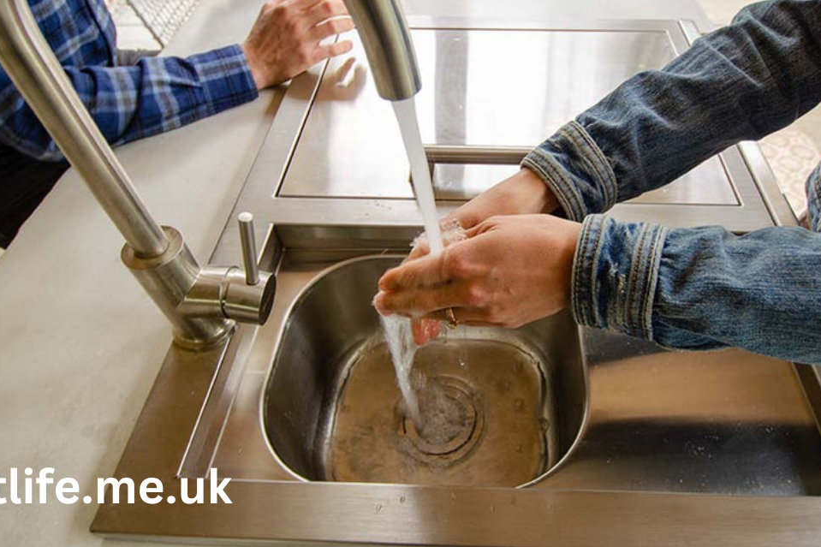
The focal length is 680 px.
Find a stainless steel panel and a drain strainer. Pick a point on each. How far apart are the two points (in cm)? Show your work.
Stainless steel panel: at (476, 110), depth ≈ 83.6 cm
Drain strainer: at (443, 423), depth ≈ 72.0 cm
Gap across the image ≈ 35.3 cm
Depth gap = 83.6 − 72.0 = 11.6 cm
Distance = √(gap across the image² + depth gap²) = √(35.3² + 11.6²) = 37.2 cm
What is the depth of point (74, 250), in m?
0.701
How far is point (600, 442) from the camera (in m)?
0.578
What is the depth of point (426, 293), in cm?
52.3
